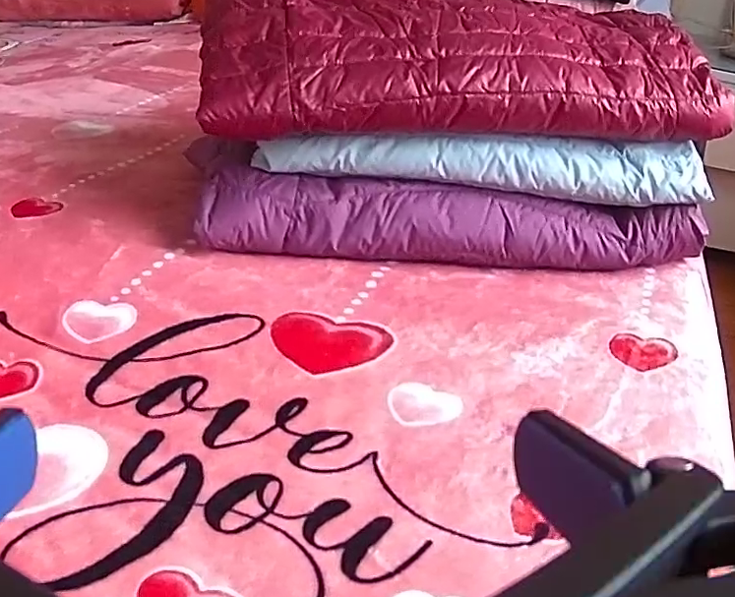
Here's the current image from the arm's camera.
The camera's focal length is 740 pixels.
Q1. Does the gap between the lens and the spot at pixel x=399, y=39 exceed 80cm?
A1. No.

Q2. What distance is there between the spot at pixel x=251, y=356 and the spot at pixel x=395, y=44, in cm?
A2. 27.2cm.

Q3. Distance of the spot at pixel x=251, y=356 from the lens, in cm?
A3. 49.3cm.

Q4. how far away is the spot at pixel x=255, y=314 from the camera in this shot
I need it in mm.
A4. 535mm.

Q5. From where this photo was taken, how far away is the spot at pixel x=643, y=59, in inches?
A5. 22.8in.

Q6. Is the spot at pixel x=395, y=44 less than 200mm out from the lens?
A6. No.

